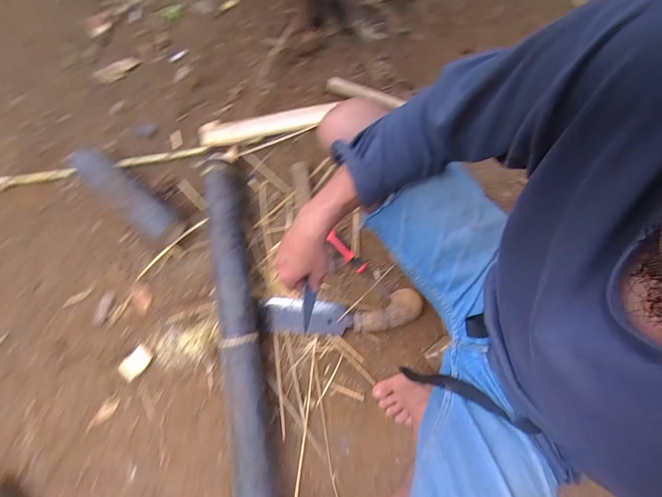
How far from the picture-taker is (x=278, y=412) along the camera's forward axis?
70.9cm

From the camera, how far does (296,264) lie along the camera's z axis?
46.4 centimetres

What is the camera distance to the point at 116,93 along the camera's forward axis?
94.4 cm

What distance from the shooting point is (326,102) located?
83.5 centimetres

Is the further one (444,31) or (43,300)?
(444,31)

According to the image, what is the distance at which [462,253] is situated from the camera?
0.49 m

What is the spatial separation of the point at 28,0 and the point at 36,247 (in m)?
0.80

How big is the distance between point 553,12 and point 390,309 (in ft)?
3.76

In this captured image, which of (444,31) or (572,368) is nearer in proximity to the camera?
(572,368)

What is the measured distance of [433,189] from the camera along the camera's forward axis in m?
0.47

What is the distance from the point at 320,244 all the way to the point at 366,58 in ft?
2.15

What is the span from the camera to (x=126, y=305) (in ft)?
2.60

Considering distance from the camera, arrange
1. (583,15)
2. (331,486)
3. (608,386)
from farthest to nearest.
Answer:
(331,486) → (608,386) → (583,15)

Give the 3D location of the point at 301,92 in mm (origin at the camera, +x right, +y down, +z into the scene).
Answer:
(-76, -400, 857)

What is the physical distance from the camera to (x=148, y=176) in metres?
0.87

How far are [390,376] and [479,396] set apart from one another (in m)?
0.28

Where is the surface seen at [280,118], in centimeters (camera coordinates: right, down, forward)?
(-12.6, -32.4, 83.3)

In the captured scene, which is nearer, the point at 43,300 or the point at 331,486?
the point at 331,486

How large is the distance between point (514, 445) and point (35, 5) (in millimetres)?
1645

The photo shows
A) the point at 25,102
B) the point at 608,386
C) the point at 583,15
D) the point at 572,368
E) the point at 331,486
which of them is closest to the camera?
the point at 583,15

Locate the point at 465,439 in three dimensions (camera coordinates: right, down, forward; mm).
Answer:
(164, 233, 407)

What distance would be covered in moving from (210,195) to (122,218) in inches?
9.84

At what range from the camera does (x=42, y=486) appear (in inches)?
26.42
